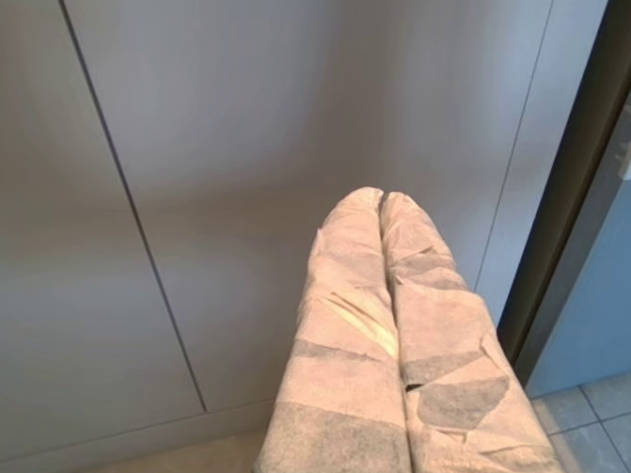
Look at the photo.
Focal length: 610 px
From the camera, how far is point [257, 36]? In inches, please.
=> 22.2 inches, roughly.
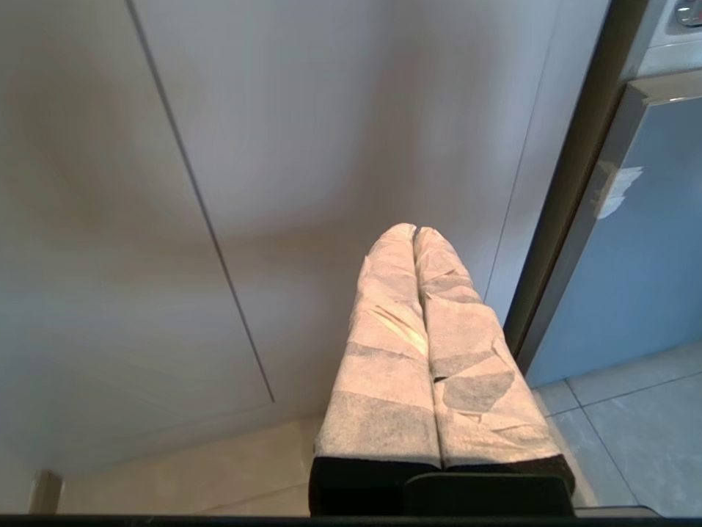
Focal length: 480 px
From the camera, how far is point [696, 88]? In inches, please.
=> 23.9 inches, roughly.
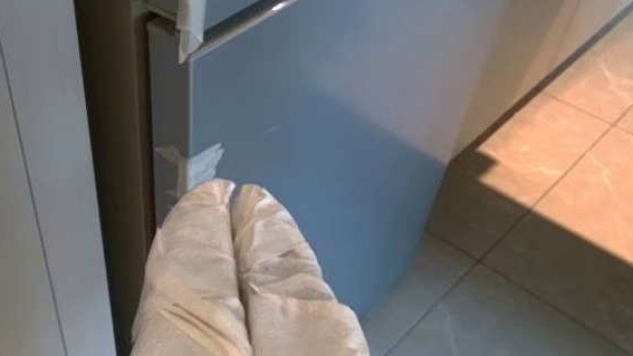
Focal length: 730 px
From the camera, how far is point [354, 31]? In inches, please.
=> 28.6 inches, roughly.
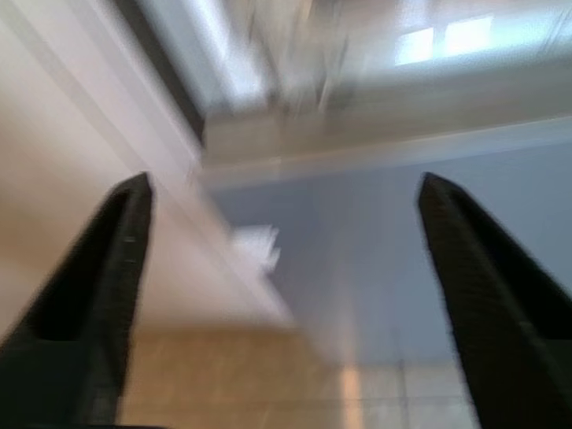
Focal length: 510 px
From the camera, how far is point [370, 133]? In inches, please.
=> 14.7 inches, roughly.
